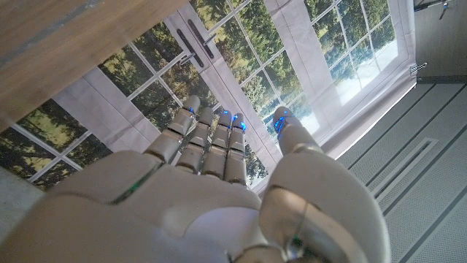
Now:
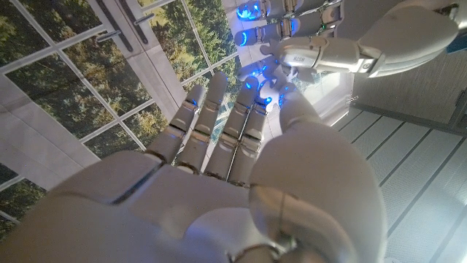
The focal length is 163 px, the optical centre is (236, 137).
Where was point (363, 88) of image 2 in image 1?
[429, 54]
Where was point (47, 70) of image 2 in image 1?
[152, 93]
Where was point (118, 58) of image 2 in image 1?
[194, 74]
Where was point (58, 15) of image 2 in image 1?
[158, 52]
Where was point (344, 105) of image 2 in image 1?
[409, 77]
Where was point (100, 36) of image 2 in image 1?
[182, 60]
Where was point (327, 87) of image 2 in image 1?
[384, 60]
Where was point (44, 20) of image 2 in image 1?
[150, 57]
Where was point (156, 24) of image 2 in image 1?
[218, 41]
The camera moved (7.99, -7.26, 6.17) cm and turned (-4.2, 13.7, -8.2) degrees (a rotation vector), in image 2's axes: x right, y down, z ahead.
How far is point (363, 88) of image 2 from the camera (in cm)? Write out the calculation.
In image 1: (429, 54)
Lens distortion: small, but non-square pixels can throw off triangulation
Depth by eye ~ 187.0 cm
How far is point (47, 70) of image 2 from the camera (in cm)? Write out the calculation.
In image 1: (152, 93)
Lens distortion: small, but non-square pixels can throw off triangulation
Depth by eye ~ 39.3 cm
